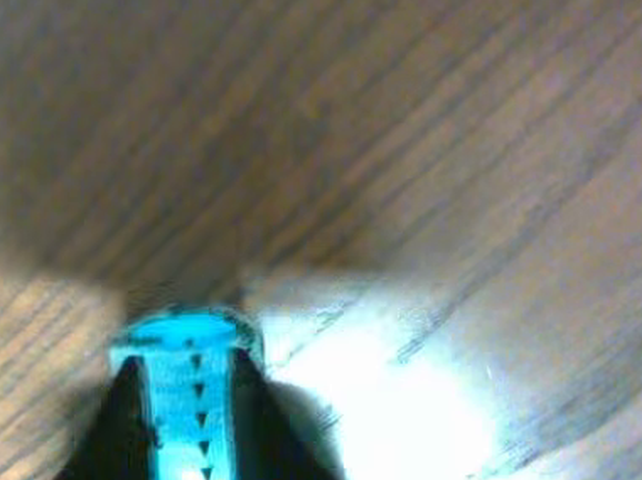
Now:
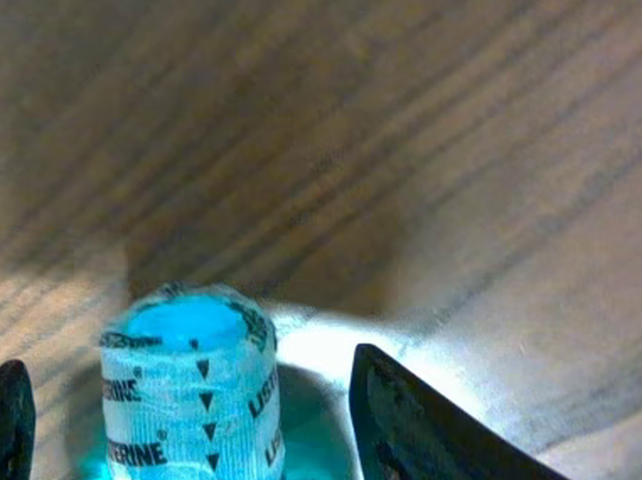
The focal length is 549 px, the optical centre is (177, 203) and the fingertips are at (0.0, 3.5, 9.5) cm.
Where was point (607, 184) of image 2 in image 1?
[546, 215]
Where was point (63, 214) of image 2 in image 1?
[58, 275]
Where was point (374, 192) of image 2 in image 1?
[338, 239]
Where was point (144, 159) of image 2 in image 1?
[129, 221]
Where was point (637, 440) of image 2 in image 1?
[607, 450]
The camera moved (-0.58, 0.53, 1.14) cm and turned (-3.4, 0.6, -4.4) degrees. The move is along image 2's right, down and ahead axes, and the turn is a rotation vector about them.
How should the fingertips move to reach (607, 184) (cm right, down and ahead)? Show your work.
In image 1: (546, 215)
Lens distortion: small
Corrected for the turn = (546, 215) rotated by (3.4, -0.6, 4.4) degrees = (537, 210)
Shift in x = 537 - 607 = -70 px
Pixels from centre = 537 - 177 = 360 px
Depth = (focal length * move right - pixels from centre * move ahead) / shift = (549 * (-0.58) - 360 * 1.14) / (-70) = (-318.42 - 410.4) / (-70) = -728.82 / (-70) = 10.4 cm
Right of the camera ~ 8.3 cm
Down from the camera ~ -0.4 cm
Offset = (right, down, depth) - fingertips = (8.3, -0.4, 10.4) - (0.0, 3.5, 9.5) = (8.3, -3.9, 0.9) cm
Between the fingers? no
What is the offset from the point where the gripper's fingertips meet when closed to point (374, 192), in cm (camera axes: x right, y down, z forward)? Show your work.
In image 1: (338, 239)
Lens distortion: small
Corrected for the turn = (338, 239) rotated by (3.4, -0.6, 4.4) degrees = (329, 218)
Shift in x = 329 - 374 = -45 px
Pixels from centre = 329 - 177 = 152 px
Depth = (focal length * move right - pixels from centre * move ahead) / shift = (549 * (-0.58) - 152 * 1.14) / (-45) = (-318.42 - 173.28) / (-45) = -491.7 / (-45) = 10.9 cm
Right of the camera = (x - centre x) * depth / focal length = (374 - 177) * 10.9 / 549 = 3.9 cm
Down from the camera = (y - centre y) * depth / focal length = (192 - 203) * 10.9 / 549 = -0.2 cm
Offset = (right, down, depth) - fingertips = (3.9, -0.2, 10.9) - (0.0, 3.5, 9.5) = (3.9, -3.7, 1.4) cm
Between the fingers? no
